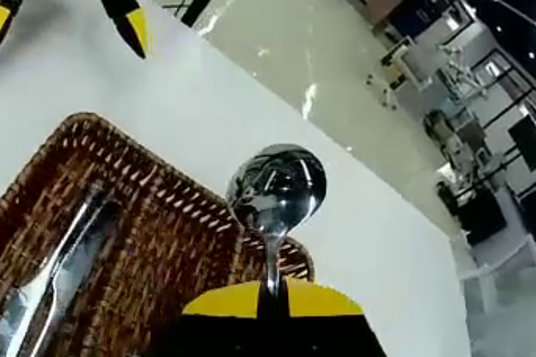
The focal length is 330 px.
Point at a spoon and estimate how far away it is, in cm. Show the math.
Position in the image: (276, 190)
Opposite edges: (227, 195), (294, 226)
Apparent size = sqrt((294 - 227)**2 + (226 - 195)**2) = 74 px
True size ~ 3.2 cm
Distance = focal length * true size / apparent size = 330 * 3.2 / 74 = 14.3 cm
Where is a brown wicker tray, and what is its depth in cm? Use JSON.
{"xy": [179, 246], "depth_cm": 26.3}
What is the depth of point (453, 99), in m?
4.589
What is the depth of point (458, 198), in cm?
370.6
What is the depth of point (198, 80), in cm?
43.8
